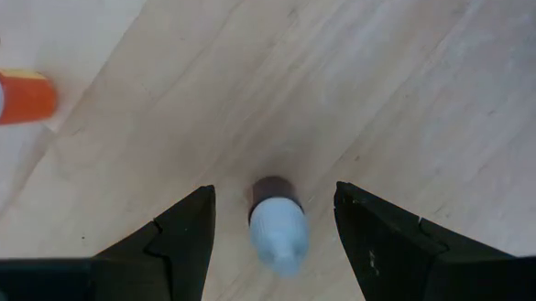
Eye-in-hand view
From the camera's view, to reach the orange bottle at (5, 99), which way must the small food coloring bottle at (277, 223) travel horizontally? Left.
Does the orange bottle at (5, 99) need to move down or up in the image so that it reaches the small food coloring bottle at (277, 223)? Down.
